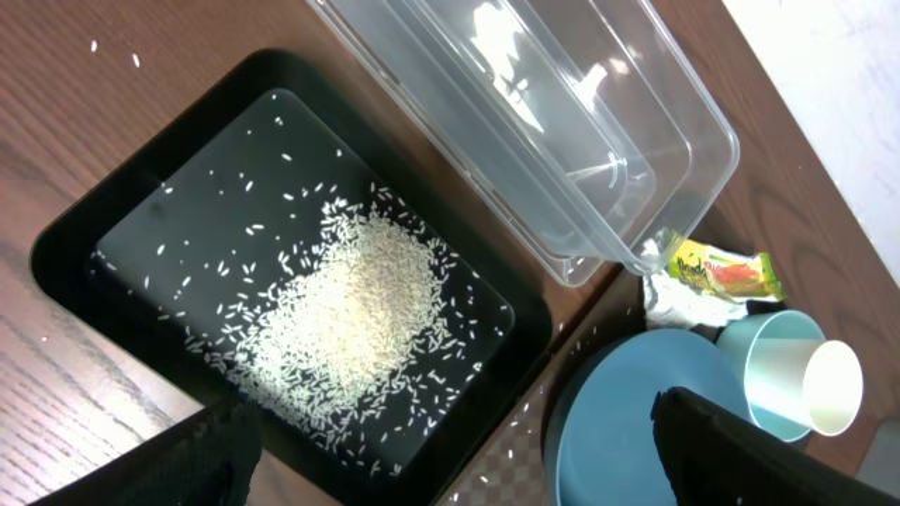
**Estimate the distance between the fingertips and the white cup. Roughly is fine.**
394 millimeters

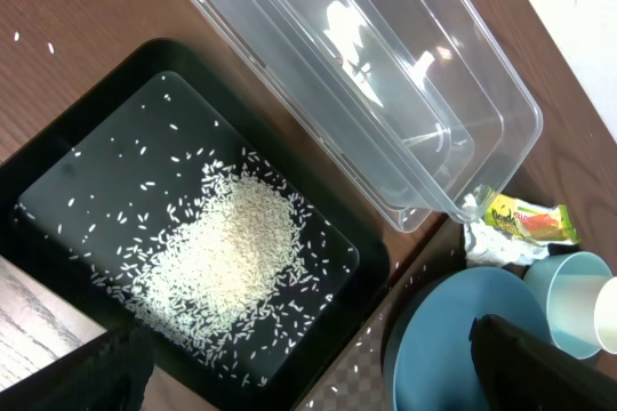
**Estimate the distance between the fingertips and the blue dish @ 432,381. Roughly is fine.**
358 millimeters

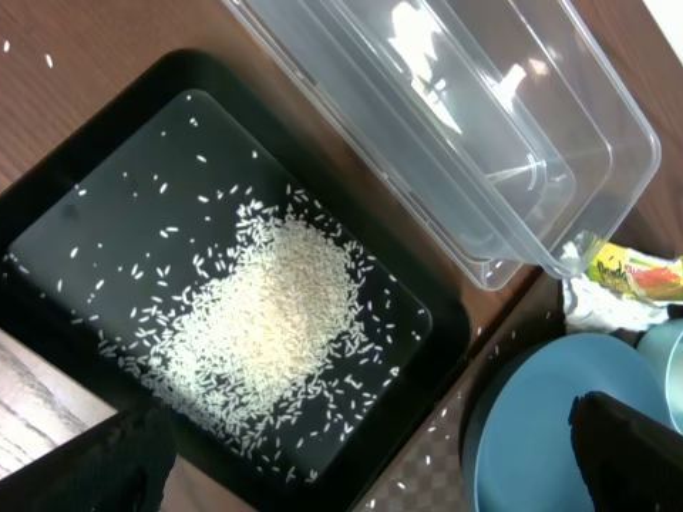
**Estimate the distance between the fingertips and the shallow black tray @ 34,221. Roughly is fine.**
267 millimeters

